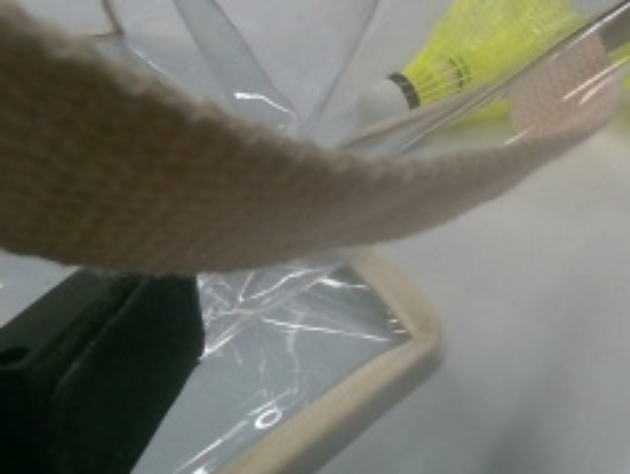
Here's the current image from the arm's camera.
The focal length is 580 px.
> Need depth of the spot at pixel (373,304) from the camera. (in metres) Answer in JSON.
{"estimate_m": 0.188}
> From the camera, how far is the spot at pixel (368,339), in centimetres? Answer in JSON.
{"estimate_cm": 17.8}
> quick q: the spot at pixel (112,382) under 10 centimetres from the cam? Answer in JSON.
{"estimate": true}
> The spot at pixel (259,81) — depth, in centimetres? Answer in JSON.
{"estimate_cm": 29.3}
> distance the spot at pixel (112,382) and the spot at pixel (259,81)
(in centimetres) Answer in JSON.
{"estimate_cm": 24.1}
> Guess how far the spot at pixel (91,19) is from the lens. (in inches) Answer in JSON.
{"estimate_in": 12.8}
